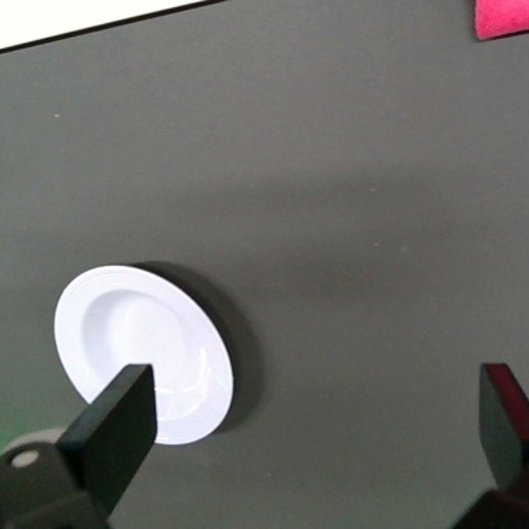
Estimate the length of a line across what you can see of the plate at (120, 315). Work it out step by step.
Physical span ≈ 21.8 cm
Edges: (59, 301), (230, 401)
Apparent span = √((230 − 59)² + (401 − 301)²) = 198 px
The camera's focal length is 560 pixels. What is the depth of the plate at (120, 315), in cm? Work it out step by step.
Distance from the camera = focal length × physical span ÷ apparent span = 560 × 21.8 ÷ 198 = 61.7 cm
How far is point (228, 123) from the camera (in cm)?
51.9
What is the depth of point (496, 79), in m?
0.440
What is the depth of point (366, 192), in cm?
50.0
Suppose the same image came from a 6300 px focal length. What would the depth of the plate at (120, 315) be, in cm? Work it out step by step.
Distance from the camera = focal length × physical span ÷ apparent span = 6300 × 21.8 ÷ 198 = 693.6 cm
